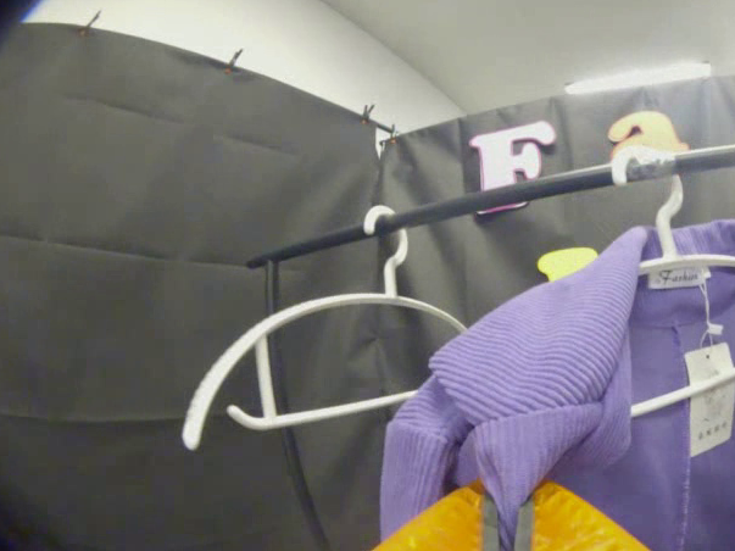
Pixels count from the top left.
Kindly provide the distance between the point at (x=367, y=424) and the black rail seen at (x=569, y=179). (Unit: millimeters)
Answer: 1027
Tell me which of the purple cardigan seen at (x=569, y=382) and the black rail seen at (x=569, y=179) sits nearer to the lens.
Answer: purple cardigan
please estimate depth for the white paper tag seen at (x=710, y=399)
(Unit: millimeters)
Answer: 181
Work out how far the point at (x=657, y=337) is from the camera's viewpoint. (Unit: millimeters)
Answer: 209
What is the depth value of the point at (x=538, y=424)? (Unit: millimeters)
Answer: 108
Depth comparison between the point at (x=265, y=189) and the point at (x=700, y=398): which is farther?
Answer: point at (x=265, y=189)
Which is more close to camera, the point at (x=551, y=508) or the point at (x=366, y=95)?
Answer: point at (x=551, y=508)
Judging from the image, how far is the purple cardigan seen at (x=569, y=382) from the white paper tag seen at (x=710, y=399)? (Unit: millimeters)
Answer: 186
